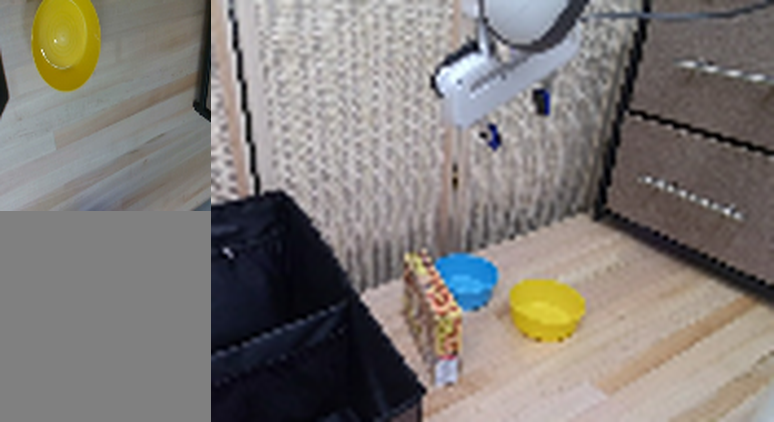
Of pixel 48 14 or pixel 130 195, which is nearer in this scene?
pixel 48 14

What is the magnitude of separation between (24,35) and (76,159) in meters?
0.225

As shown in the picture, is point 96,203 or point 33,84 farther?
point 96,203

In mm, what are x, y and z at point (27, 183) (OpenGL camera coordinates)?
(-164, -123, -429)

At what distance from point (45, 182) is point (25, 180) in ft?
0.134

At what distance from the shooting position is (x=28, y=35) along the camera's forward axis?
35.1 cm

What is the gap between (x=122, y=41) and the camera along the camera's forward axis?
1.397ft

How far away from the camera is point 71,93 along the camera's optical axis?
0.412 meters

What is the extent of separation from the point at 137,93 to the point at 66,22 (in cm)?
20.2

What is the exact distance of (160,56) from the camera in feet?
1.553

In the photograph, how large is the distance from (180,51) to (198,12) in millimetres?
79

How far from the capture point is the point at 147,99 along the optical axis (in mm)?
492

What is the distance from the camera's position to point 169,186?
61.7 cm

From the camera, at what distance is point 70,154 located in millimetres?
451

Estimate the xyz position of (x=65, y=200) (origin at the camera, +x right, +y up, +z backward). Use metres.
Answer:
(-0.095, -0.167, -0.480)

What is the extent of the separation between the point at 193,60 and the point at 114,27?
0.756 feet

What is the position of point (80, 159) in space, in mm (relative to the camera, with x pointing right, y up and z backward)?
(-59, -92, -465)

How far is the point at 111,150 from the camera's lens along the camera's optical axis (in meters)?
0.494

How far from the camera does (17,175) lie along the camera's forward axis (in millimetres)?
415

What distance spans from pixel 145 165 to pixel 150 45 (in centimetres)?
24.2

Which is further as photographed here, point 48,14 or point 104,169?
point 104,169
